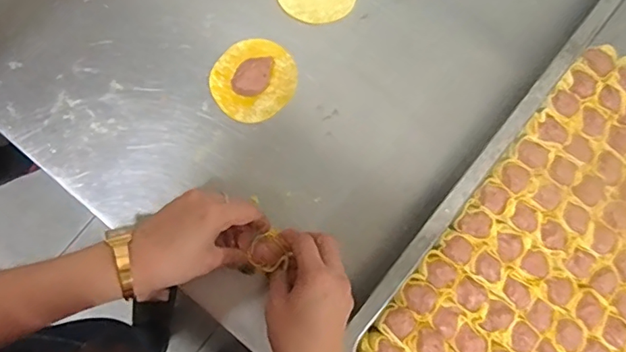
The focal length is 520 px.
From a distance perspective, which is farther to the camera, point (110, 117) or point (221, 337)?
point (221, 337)

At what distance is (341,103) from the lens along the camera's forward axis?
522 mm

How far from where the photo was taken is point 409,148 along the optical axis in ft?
1.729

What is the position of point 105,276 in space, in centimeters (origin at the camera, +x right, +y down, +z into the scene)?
(-15.6, 7.6, 38.3)

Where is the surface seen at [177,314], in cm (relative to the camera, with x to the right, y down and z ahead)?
(-31.8, 32.3, 122.1)

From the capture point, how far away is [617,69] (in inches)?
20.89

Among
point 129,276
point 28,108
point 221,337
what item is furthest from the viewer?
point 221,337

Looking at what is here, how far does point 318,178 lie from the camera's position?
0.514 meters

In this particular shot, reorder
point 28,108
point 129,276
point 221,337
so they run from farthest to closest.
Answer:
1. point 221,337
2. point 28,108
3. point 129,276

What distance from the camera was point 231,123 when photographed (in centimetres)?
50.3

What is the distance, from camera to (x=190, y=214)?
0.413 meters

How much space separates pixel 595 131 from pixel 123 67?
453 mm

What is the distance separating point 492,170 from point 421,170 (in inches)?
2.54

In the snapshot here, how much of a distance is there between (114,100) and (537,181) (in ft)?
1.322

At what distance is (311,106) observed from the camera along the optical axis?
51.9 centimetres

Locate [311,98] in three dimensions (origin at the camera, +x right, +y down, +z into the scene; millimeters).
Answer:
(-2, -77, 520)

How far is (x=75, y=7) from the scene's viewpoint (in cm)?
49.3

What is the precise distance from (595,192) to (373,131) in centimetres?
20.4

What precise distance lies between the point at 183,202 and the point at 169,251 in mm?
42

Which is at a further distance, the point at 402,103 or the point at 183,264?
the point at 402,103

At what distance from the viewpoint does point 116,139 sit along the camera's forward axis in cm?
48.5

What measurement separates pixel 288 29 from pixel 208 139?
0.457 ft

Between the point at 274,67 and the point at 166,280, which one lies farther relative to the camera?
the point at 274,67
